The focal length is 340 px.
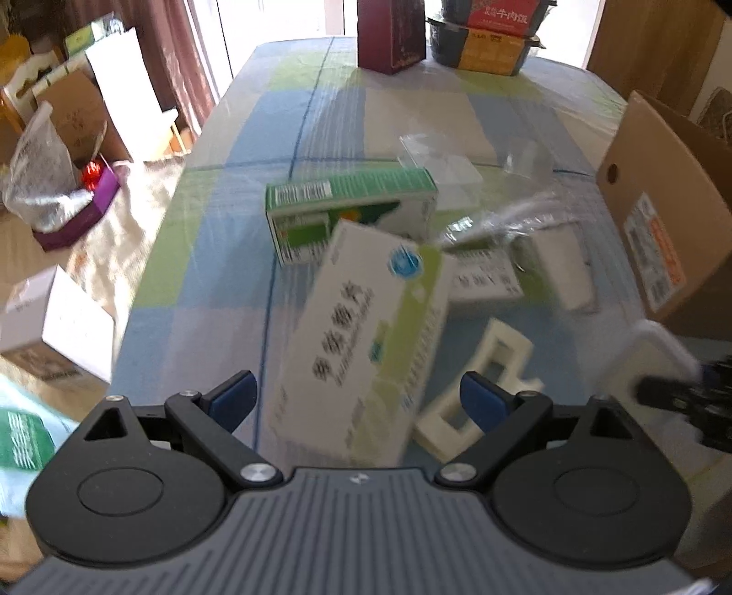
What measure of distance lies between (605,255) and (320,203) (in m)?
0.261

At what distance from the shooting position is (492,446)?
6.8 cm

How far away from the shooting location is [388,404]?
0.163m

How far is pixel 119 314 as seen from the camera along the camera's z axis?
0.530m

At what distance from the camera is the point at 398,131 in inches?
13.85

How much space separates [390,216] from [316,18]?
66.08 inches

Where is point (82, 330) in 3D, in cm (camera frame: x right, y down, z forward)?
(-44.5, 6.0, 41.4)

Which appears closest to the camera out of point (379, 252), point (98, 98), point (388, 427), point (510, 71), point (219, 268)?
point (388, 427)

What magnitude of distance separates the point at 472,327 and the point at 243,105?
15.76 inches

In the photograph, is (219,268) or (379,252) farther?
(219,268)

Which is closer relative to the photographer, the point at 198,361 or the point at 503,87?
the point at 198,361

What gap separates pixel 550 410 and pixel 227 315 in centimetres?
20.9

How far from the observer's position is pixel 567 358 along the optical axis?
209mm

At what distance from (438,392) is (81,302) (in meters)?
0.558

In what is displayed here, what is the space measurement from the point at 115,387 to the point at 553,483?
261 millimetres

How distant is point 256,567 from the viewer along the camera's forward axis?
0.036 m

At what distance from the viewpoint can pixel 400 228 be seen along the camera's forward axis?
23.6 centimetres

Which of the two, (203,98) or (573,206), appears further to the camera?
(203,98)

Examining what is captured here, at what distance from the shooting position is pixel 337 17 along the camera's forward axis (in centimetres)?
124.5

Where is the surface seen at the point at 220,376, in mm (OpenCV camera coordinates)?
(-90, 54, 205)

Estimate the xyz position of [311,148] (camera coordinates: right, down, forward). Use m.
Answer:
(-0.050, -0.151, 0.334)

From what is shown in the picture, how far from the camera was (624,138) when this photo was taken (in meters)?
0.253

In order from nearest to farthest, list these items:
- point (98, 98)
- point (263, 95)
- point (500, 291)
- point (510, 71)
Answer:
point (500, 291) → point (263, 95) → point (510, 71) → point (98, 98)
